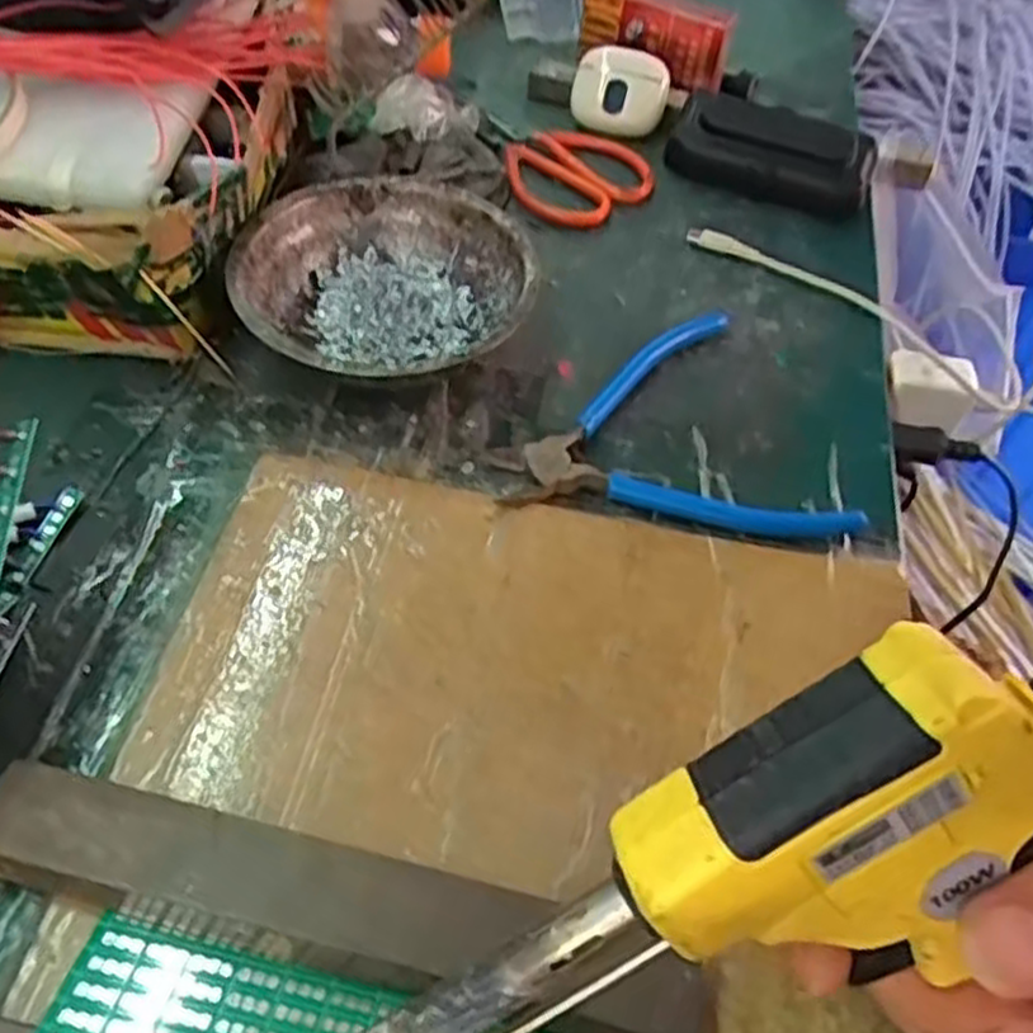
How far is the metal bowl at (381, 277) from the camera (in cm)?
41.3
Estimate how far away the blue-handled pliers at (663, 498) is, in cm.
40.6
